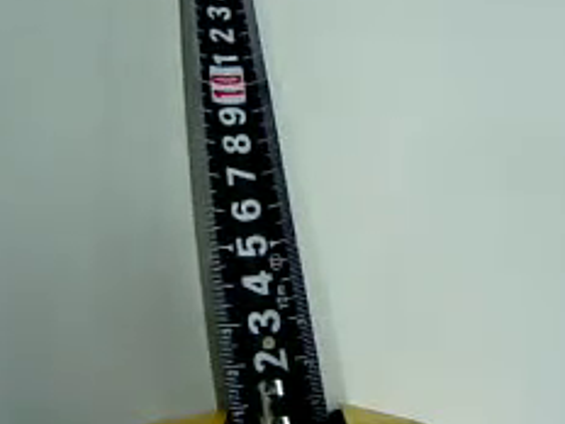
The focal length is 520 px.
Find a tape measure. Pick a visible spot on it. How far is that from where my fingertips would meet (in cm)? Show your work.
Where the fingertips would meet: pixel (283, 405), depth ≈ 12.5 cm
Tape measure: pixel (256, 291), depth ≈ 12.9 cm
Ahead = object depth − fingertip depth = 12.9 − 12.5 = 0.4 cm
Right of the fingertips ≈ -0.7 cm
Down from the fingertips ≈ -3.1 cm
Distance = √(ahead² + right² + down²) = √(0.4² + (-0.7)² + (-3.1)²) = 3.2 cm
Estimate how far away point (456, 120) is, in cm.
15.9
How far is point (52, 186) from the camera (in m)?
0.155
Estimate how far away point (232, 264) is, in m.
0.132
